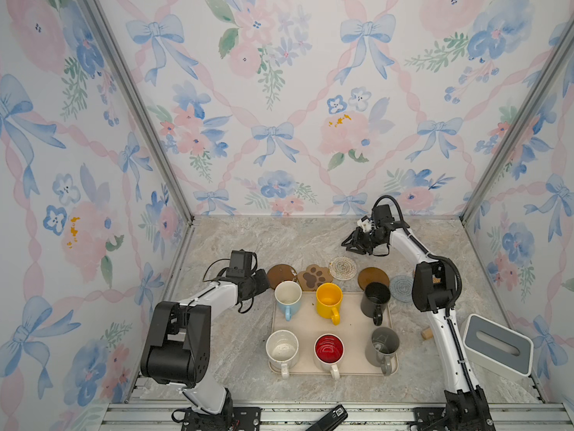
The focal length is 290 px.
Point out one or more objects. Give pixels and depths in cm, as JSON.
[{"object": "black handheld device", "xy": [338, 414], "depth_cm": 73.5}, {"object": "beige serving tray", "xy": [307, 321], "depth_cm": 95.3}, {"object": "red interior white mug", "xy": [329, 348], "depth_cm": 86.4}, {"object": "grey mug", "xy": [382, 343], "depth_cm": 87.4}]
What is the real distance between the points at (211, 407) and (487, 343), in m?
0.761
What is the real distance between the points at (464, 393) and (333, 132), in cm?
83.6
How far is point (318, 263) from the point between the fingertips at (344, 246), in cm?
12.3
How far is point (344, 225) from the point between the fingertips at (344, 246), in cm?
12.9
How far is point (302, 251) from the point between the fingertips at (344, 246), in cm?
16.1
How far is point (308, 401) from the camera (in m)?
0.799
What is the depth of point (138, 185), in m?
0.918
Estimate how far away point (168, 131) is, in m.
0.965
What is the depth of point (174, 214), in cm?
117.4
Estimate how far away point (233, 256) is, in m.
0.768
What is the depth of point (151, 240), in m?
0.994
